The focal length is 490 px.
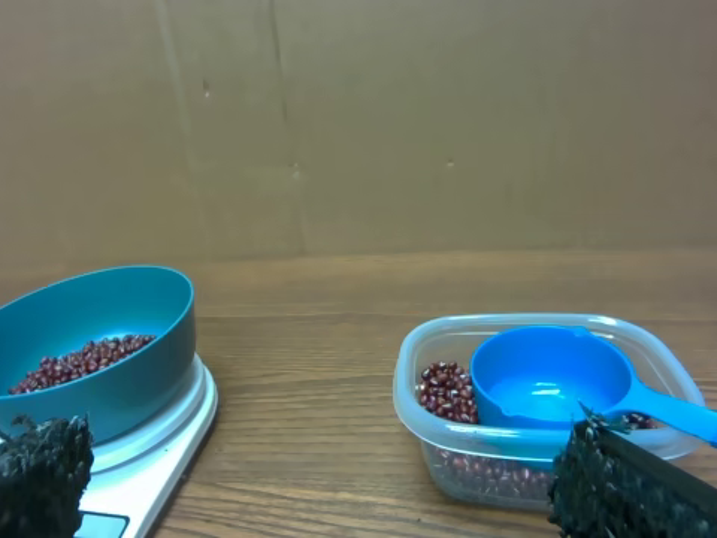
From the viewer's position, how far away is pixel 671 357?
0.291 metres

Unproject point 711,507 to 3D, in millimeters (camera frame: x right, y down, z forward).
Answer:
(46, 31, 65)

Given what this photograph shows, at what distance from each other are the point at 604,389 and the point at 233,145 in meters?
0.495

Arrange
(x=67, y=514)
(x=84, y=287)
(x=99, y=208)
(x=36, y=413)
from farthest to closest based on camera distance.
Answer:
1. (x=99, y=208)
2. (x=84, y=287)
3. (x=36, y=413)
4. (x=67, y=514)

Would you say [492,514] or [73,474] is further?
[492,514]

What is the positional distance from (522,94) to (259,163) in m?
0.322

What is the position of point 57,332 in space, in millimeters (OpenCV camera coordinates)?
(-252, 53, 390)

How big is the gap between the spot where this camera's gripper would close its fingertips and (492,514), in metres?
0.236

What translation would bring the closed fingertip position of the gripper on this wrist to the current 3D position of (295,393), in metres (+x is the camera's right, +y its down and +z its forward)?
(-0.047, 0.069, 0.305)

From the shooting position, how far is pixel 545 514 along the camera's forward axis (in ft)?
0.928

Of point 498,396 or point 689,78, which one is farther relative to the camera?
point 689,78

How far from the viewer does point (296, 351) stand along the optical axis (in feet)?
1.490

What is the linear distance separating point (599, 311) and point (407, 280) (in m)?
0.199

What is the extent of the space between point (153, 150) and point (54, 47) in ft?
0.564

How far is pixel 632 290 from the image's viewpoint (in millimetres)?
503

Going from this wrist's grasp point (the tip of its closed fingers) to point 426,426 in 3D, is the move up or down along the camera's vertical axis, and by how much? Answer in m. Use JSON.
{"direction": "down", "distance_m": 0.049}

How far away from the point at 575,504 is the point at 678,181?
58.0cm

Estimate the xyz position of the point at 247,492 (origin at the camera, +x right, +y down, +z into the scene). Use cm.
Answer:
(-7.3, 14.6, 31.3)

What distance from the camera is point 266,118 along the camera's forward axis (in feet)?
1.940

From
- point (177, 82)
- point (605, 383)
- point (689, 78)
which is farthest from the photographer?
point (177, 82)

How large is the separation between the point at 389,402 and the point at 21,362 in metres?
0.290

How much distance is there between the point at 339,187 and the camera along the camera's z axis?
0.615 metres

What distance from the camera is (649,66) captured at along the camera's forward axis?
1.693 feet

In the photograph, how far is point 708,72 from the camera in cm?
51.1

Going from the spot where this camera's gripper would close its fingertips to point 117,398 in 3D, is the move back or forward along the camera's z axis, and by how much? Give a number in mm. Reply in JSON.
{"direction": "forward", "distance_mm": 191}

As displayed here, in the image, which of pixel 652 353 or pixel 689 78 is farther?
pixel 689 78

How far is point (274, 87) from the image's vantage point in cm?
57.4
